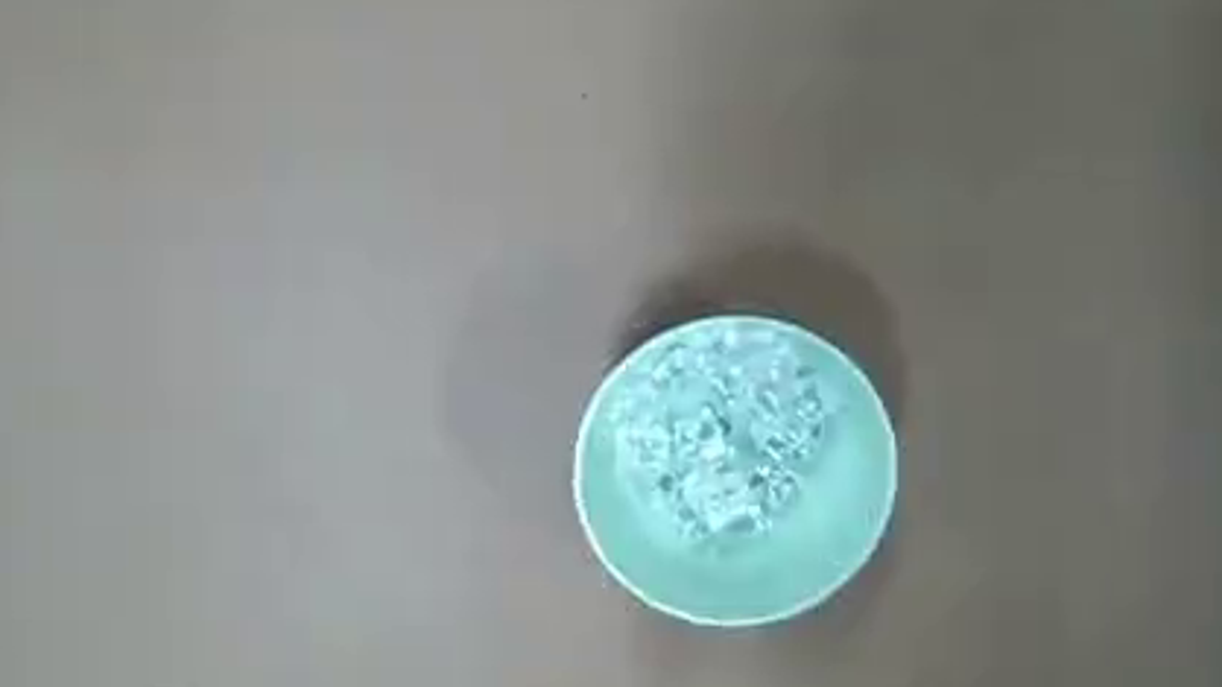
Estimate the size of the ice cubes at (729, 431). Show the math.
Actual span ≈ 9.5 cm
Edges: (623, 475), (821, 395)
Apparent span = √((821 - 623)² + (475 - 395)²) = 214 px
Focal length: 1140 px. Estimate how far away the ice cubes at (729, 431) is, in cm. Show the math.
Depth = focal length × actual span / apparent span = 1140 × 9.5 / 214 = 50.6 cm
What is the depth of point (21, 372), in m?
0.526
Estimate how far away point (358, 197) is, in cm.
50.7
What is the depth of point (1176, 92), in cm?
49.0
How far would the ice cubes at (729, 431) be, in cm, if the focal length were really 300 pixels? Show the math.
Depth = focal length × actual span / apparent span = 300 × 9.5 / 214 = 13.3 cm
